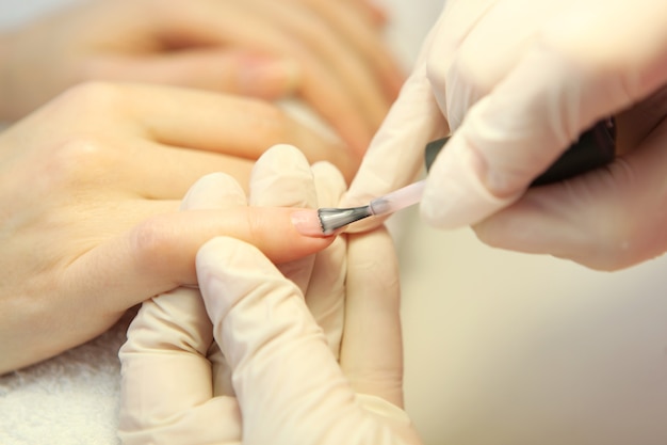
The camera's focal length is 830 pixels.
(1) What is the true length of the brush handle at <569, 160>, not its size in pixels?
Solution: About 1.7 in.
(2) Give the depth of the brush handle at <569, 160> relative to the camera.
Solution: About 7.4 in.
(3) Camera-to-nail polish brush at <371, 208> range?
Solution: About 8.5 in.
